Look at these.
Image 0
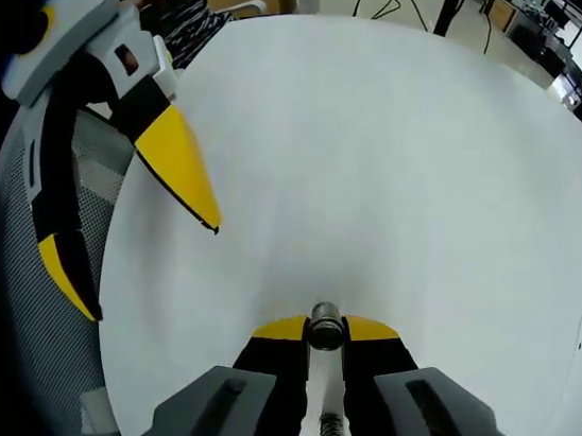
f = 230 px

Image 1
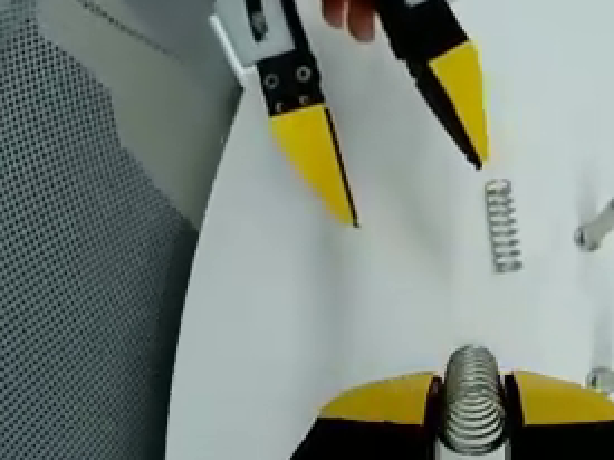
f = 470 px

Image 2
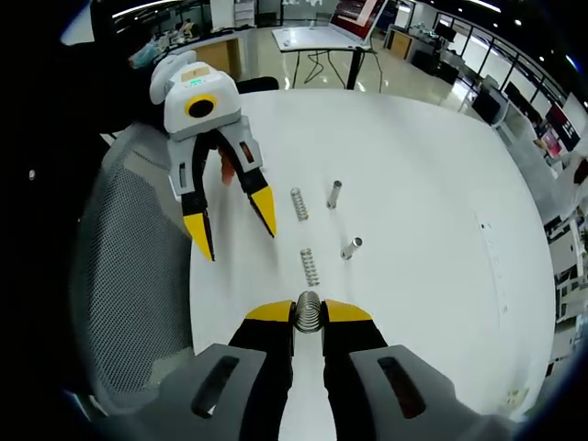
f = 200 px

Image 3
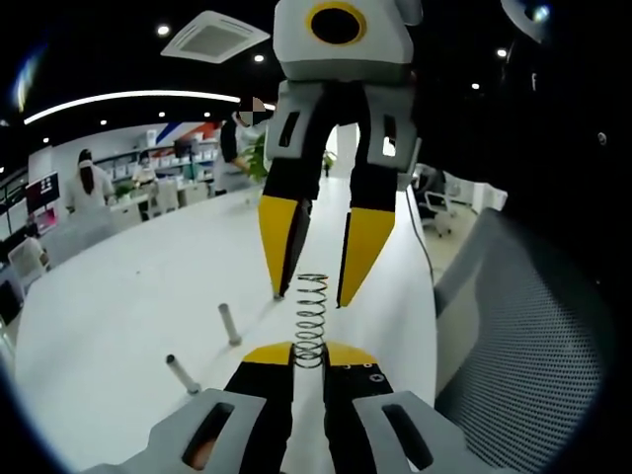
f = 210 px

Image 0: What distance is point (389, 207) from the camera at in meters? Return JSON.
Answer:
{"value_m": 0.148}
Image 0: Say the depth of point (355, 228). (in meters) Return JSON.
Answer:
{"value_m": 0.146}
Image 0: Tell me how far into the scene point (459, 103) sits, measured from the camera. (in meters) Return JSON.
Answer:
{"value_m": 0.172}
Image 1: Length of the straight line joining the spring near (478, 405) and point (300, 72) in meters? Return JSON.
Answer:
{"value_m": 0.125}
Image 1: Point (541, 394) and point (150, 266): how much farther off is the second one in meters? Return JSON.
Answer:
{"value_m": 0.209}
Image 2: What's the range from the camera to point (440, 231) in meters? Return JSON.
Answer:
{"value_m": 0.294}
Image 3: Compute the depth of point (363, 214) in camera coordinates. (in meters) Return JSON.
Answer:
{"value_m": 0.089}
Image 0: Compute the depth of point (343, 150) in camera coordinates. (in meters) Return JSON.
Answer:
{"value_m": 0.166}
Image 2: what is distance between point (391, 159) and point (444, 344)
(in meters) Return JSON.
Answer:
{"value_m": 0.372}
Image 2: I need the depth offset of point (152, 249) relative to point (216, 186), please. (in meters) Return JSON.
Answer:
{"value_m": -0.093}
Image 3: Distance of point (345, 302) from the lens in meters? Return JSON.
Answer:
{"value_m": 0.093}
